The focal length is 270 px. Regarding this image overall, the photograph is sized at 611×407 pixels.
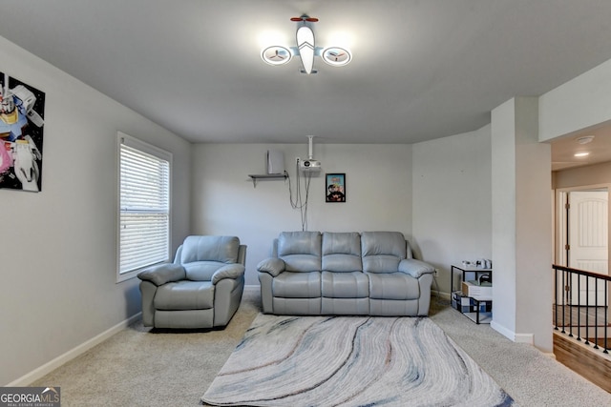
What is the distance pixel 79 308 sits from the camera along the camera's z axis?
244 centimetres

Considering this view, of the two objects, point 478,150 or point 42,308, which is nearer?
point 42,308

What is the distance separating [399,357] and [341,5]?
8.99 feet

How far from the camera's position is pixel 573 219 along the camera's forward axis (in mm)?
5070

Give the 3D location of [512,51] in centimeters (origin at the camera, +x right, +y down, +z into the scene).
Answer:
(150, -110, 193)

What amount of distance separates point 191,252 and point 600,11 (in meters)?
4.21

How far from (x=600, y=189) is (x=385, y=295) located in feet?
15.1

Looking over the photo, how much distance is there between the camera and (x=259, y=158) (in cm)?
458

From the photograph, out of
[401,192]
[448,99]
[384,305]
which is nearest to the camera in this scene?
[448,99]

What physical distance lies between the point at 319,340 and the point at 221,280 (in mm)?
1234

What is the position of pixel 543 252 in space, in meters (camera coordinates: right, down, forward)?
(2.40, 0.49, 2.68)

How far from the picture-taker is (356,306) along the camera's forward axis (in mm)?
3291

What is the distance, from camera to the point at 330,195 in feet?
14.9

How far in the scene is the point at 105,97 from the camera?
2744 millimetres

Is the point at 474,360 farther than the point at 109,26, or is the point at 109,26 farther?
the point at 474,360

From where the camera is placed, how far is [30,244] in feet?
6.66

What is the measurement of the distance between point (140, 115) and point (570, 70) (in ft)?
14.3

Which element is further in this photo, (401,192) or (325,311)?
(401,192)

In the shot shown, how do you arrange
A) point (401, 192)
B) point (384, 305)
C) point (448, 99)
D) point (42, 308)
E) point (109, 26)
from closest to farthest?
point (109, 26)
point (42, 308)
point (448, 99)
point (384, 305)
point (401, 192)

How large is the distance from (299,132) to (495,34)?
2.58 metres

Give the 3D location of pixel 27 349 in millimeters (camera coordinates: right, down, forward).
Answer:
(-2084, 1094, 1987)

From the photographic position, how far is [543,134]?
2.65 metres

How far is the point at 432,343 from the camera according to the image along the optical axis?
8.66ft
